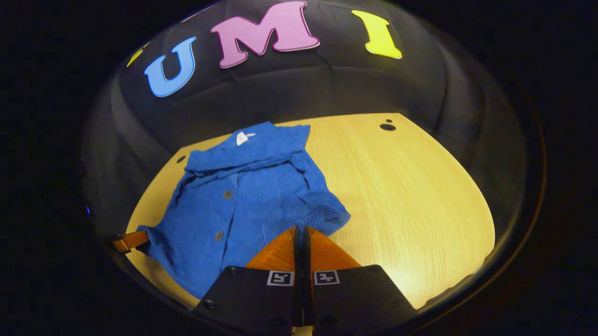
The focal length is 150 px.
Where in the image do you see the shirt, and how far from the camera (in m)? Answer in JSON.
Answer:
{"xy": [252, 196], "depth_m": 0.271}

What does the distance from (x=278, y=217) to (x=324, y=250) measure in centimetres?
13.7

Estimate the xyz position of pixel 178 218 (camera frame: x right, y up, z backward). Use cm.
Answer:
(-28.0, -12.2, -24.5)

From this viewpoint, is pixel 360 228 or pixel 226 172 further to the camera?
pixel 226 172

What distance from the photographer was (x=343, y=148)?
0.358 metres

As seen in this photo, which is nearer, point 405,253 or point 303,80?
point 405,253

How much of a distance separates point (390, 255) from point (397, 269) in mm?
30

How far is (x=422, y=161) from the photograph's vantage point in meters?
0.264

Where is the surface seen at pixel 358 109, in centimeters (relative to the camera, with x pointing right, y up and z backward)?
(23.3, 28.2, -51.9)

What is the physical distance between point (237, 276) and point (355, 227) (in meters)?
0.182

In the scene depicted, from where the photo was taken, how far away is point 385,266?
0.135 metres

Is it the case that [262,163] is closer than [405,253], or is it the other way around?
[405,253]

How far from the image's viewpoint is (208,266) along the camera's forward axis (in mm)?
157

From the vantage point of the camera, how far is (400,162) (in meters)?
0.279

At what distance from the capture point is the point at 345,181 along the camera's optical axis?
0.887ft

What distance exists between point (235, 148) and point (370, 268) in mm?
441

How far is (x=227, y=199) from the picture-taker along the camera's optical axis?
0.891 feet

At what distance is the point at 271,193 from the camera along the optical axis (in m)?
0.270
